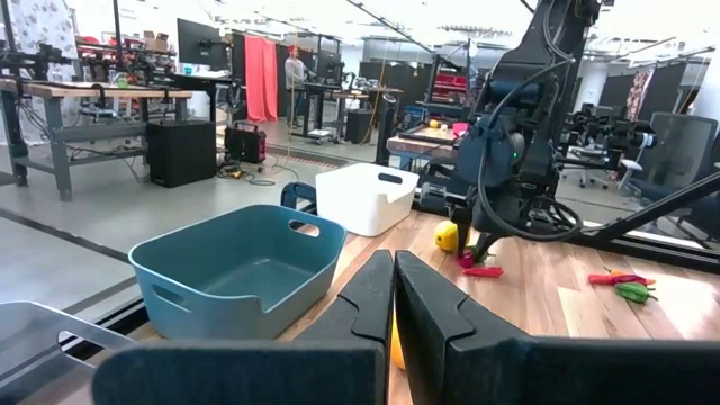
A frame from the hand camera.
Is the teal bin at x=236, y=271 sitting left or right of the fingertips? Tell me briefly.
Left!
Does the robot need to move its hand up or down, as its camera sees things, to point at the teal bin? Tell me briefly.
Needs to go down.
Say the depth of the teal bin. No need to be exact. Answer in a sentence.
I'd estimate 45 cm.
